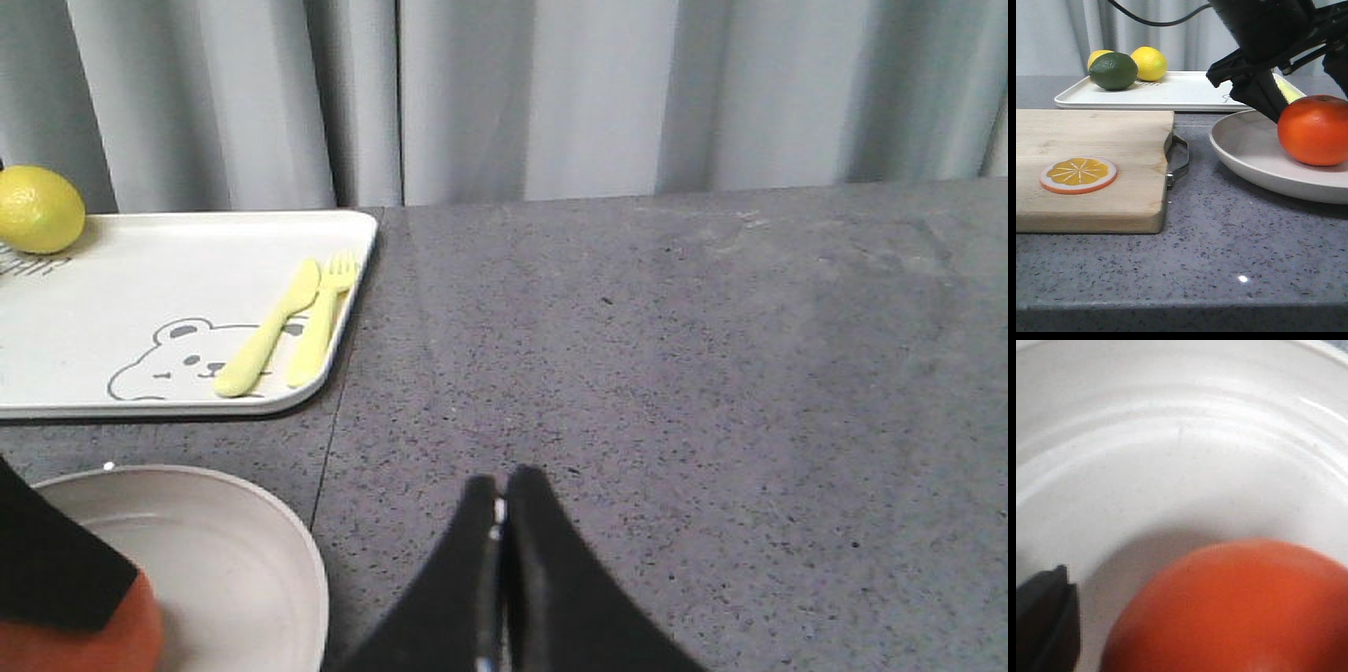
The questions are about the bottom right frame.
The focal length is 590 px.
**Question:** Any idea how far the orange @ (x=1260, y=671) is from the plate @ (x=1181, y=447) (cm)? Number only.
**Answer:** 8.5

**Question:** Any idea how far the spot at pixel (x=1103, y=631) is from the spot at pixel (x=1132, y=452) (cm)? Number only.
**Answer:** 4.8

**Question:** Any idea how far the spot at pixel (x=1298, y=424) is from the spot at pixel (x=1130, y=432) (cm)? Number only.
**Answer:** 5.1

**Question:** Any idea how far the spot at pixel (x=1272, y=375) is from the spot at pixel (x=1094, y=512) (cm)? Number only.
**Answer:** 6.2

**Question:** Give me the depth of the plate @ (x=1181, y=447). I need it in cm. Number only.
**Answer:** 17.0

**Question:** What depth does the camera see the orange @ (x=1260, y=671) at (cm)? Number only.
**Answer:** 9.8

